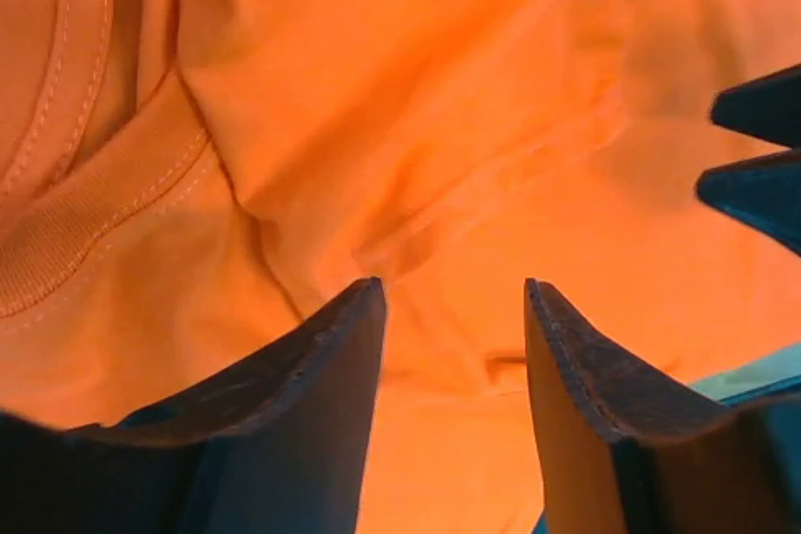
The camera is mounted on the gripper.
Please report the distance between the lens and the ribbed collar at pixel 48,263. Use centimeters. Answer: The ribbed collar at pixel 48,263 sits 15.6 centimeters from the camera.
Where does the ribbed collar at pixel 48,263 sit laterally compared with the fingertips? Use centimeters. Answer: I need to move sideways to line up with the ribbed collar at pixel 48,263, and the move is 10.0 centimeters left.
